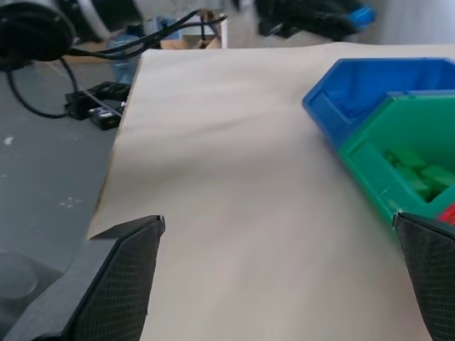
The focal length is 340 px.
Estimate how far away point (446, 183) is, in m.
0.260
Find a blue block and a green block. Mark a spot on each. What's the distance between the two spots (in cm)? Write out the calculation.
Blue block: at (355, 85), depth ≈ 38.9 cm
Green block: at (402, 157), depth ≈ 28.8 cm
Gap in the image plane ≈ 9.7 cm
Depth gap = 38.9 - 28.8 = 10.1 cm
Straight-line distance = √(gap in the image plane² + depth gap²) = √(9.7² + 10.1²) = 14.0 cm
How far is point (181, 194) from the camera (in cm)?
29.7
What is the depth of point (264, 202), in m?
0.286
